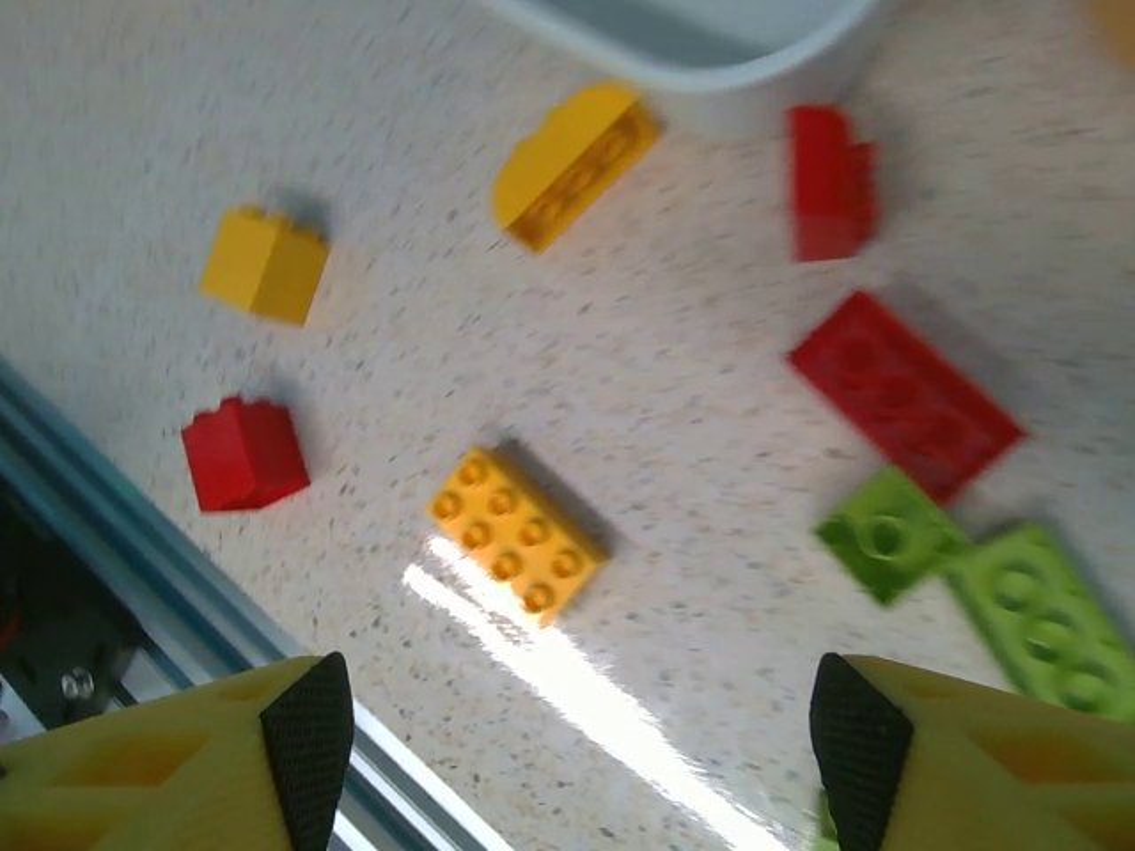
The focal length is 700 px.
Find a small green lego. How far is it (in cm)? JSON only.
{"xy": [889, 532], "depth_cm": 20.5}
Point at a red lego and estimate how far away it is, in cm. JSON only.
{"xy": [928, 417], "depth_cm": 20.1}
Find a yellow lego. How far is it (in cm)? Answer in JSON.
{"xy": [596, 133], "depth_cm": 23.2}
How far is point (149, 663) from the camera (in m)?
0.332
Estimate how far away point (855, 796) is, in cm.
8.0
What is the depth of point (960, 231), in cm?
22.1
